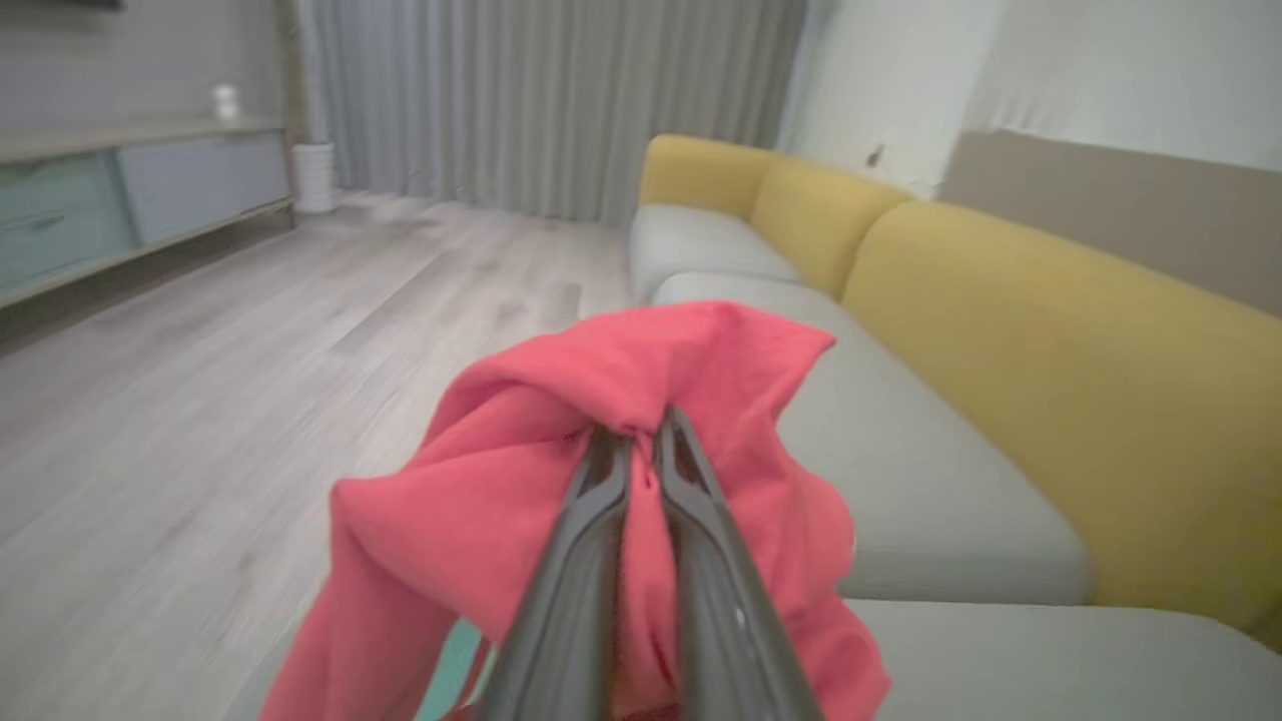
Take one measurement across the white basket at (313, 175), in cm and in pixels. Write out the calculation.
True span: about 34.1 cm
Edges: (313, 145), (315, 213)
Span in pixels = sqrt((315 - 313)^2 + (213 - 145)^2) = 68 px
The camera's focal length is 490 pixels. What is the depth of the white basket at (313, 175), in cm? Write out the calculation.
Depth = focal length * true span / span in pixels = 490 * 34.1 / 68 = 245.7 cm
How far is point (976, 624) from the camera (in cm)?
50.2
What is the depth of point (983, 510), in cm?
69.7
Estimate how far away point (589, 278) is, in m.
2.347
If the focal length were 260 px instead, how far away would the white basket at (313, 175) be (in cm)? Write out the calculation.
Depth = focal length * true span / span in pixels = 260 * 34.1 / 68 = 130.4 cm
